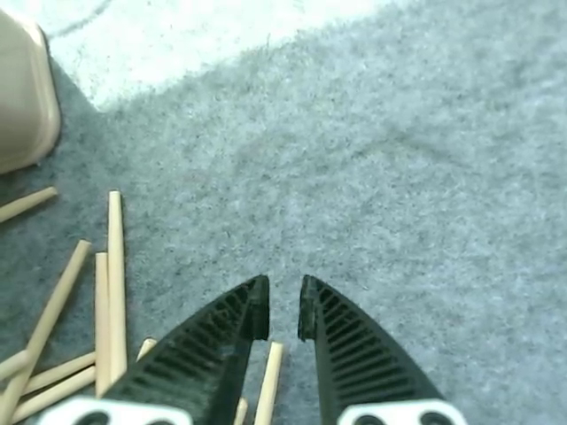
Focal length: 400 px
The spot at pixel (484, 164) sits 150 mm from the camera.
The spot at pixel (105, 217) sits 166 mm from the camera.
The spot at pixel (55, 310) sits 158 mm from the camera.
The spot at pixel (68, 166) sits 171 mm from the camera.
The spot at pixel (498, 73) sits 154 mm from the camera.
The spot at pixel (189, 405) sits 77 mm from the camera.
